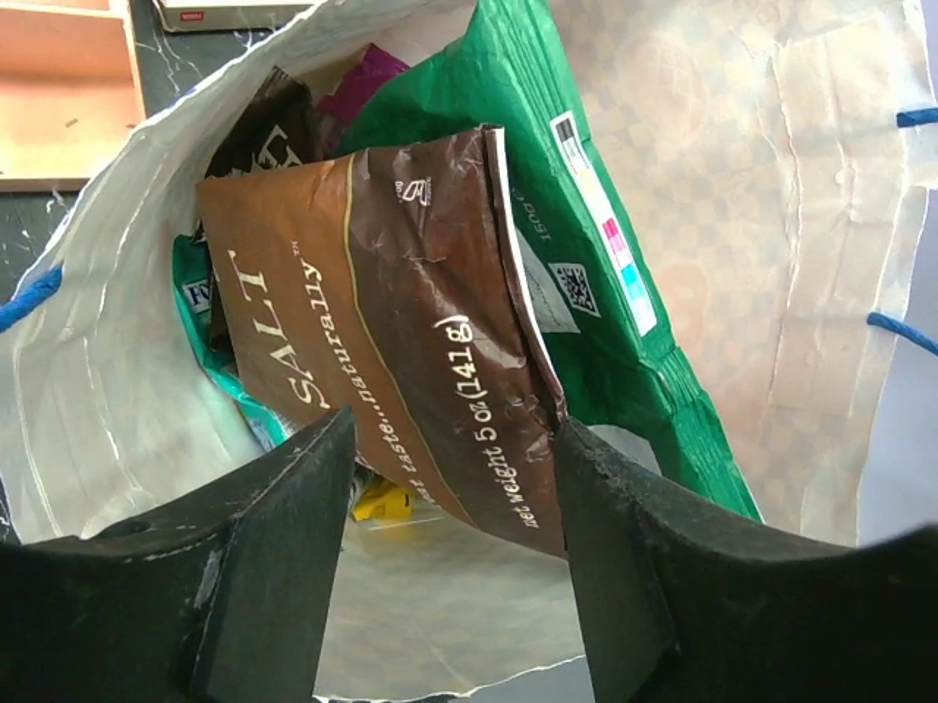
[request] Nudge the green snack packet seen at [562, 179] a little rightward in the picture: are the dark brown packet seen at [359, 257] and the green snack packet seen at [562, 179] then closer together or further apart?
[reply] further apart
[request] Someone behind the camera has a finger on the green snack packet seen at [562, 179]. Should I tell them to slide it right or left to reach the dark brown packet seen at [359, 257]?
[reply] left
